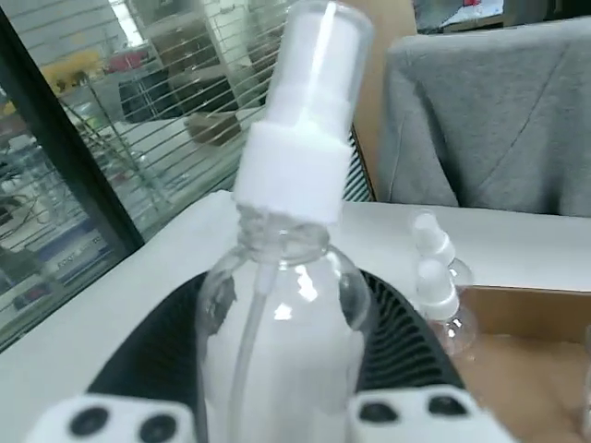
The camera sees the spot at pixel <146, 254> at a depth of 74.5 centimeters.
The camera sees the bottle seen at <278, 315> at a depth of 9.5 centimeters.
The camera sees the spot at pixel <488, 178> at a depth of 47.3 centimeters.
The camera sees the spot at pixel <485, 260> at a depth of 45.6 centimeters.
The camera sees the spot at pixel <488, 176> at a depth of 47.2 centimeters.
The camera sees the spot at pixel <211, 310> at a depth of 10.1 centimeters.
